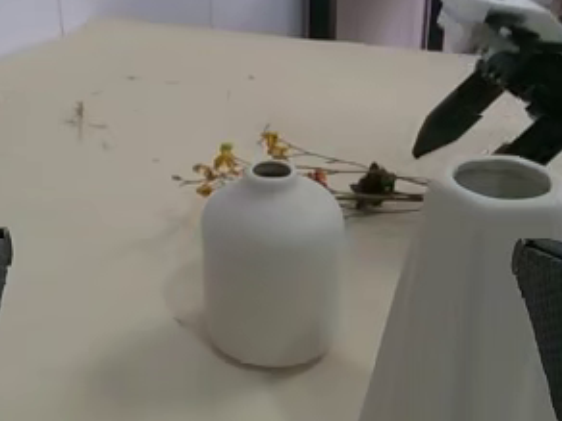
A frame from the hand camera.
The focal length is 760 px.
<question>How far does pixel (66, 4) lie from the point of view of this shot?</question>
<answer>848 mm</answer>
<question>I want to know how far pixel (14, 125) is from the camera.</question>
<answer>627 mm</answer>
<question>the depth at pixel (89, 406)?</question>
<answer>319 mm</answer>
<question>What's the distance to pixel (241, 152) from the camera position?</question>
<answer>564 mm</answer>
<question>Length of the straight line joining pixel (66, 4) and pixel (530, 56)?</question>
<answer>594 mm</answer>
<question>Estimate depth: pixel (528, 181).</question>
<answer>222 mm</answer>
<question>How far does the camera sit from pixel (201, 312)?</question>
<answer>380 mm</answer>
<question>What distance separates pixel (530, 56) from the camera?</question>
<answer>417 mm</answer>
